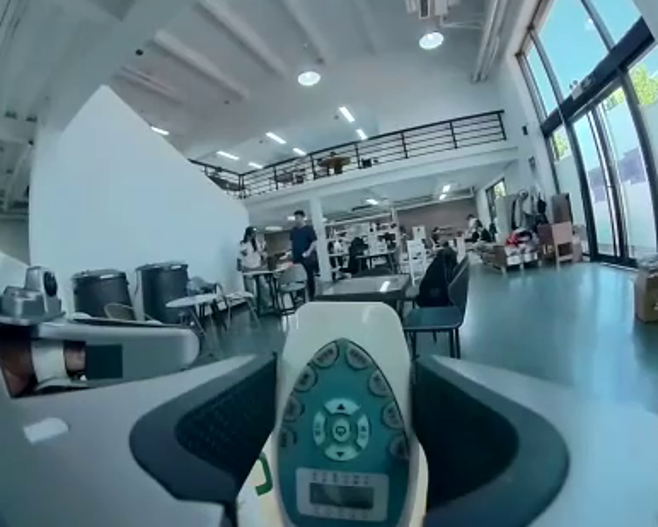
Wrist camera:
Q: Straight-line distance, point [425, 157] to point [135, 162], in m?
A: 5.44
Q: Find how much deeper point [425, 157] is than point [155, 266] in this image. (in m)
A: 2.45
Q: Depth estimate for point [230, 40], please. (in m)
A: 4.17
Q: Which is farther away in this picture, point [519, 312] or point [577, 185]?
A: point [577, 185]
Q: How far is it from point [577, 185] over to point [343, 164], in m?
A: 5.17
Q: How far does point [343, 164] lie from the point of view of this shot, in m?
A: 6.37
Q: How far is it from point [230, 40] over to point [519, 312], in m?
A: 6.90
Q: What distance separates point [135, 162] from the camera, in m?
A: 2.93
